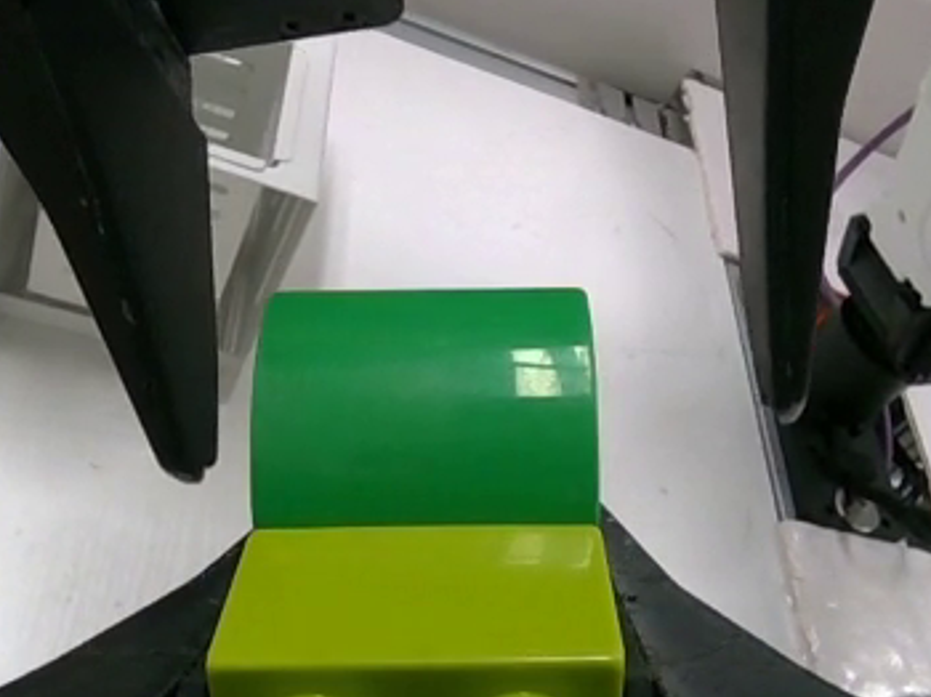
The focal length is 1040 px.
**Question:** From the green lego near x=418, y=679 to the green curved brick near x=408, y=408: what is the 3D move in camera-relative left/right, up/down and forward/back? Answer in meters. Positive means left and up and forward.
**Answer:** +0.002, +0.022, +0.020

**Question:** I'm curious, is the green curved brick near x=408, y=408 wider than 0.05 meters?
**Answer:** No.

